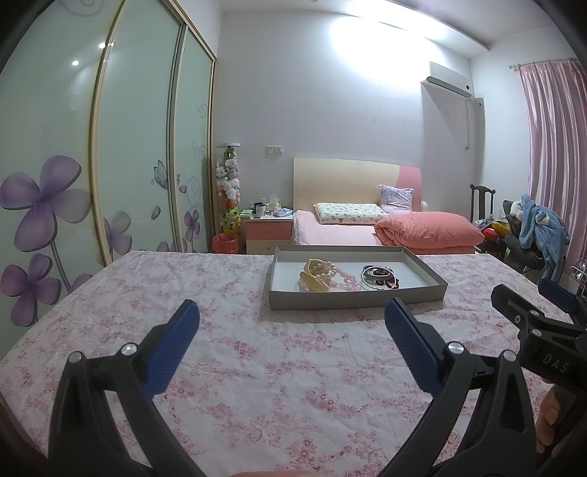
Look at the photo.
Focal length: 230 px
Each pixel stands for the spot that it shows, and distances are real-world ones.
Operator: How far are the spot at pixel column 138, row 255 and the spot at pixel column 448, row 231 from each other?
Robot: approx 155.3 centimetres
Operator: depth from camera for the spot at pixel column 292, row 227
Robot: I'd say 206.3 centimetres.
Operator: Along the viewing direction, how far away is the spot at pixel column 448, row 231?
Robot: 117.4 centimetres.
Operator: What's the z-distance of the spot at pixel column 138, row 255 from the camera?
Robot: That's 51.9 centimetres.
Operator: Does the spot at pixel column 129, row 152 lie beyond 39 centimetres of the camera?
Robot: yes
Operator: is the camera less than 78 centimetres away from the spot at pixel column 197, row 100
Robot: no
